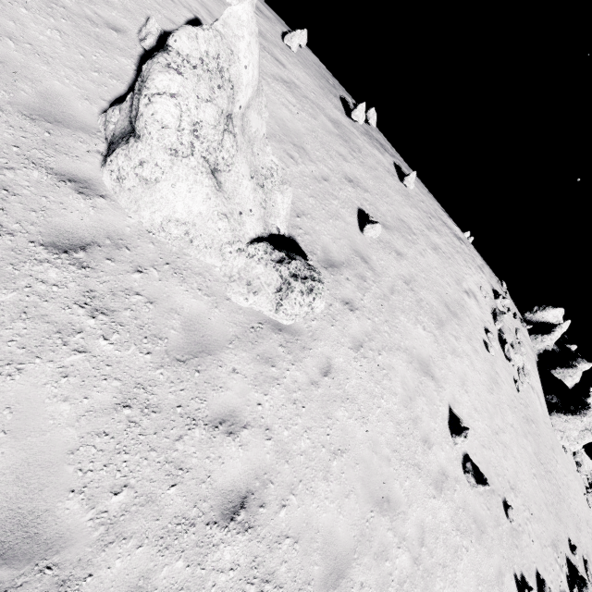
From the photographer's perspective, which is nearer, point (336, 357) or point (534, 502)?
point (336, 357)

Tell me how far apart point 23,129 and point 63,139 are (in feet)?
1.45

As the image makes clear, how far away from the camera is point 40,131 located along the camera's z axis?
4.28 meters

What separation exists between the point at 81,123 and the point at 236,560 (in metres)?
6.79

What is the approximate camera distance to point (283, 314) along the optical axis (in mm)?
5633

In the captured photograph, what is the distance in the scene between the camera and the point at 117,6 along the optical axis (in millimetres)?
6375

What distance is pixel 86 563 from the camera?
2891 mm

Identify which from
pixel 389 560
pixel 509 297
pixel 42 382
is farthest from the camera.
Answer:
pixel 509 297

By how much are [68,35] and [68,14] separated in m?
0.60

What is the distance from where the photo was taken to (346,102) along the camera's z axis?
14445mm

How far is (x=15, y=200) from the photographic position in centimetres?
373

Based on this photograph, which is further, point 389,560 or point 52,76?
point 389,560

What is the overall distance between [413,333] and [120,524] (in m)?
8.43

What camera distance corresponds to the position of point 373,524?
5.53 meters

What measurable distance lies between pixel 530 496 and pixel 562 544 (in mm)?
3412

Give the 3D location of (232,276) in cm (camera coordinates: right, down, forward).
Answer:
(-115, -36, 539)

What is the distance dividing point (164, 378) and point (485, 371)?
1321 centimetres

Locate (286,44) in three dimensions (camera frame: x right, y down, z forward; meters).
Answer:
(-0.40, -10.35, 12.20)

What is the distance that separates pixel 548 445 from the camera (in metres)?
16.3

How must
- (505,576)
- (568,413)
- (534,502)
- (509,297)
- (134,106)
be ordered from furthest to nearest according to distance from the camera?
(509,297)
(568,413)
(534,502)
(505,576)
(134,106)

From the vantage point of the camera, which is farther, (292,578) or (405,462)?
(405,462)

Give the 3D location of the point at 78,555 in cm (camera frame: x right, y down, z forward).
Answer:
(-212, 252, 288)

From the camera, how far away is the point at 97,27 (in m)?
5.79
